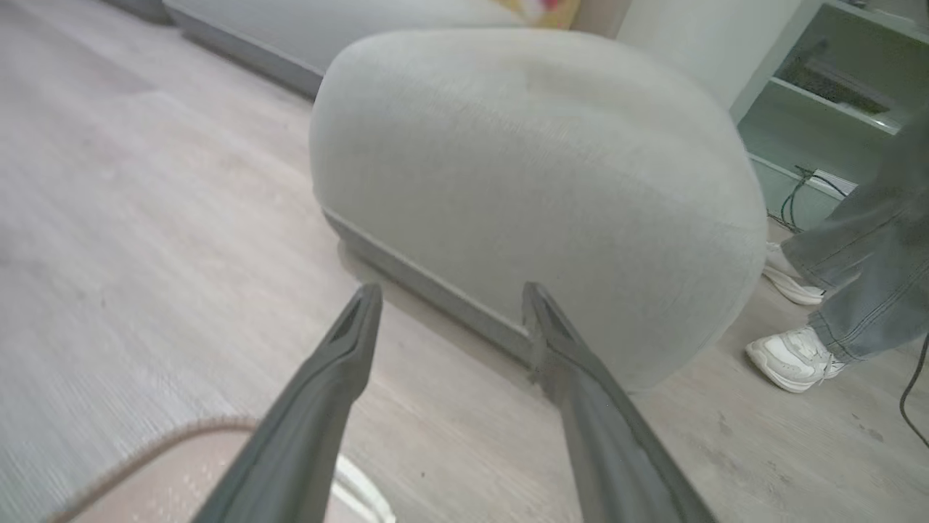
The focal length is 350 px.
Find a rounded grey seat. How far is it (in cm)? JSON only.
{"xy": [538, 159], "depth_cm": 37.4}
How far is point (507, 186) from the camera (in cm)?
38.7
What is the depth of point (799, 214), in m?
1.34
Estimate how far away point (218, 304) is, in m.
0.53
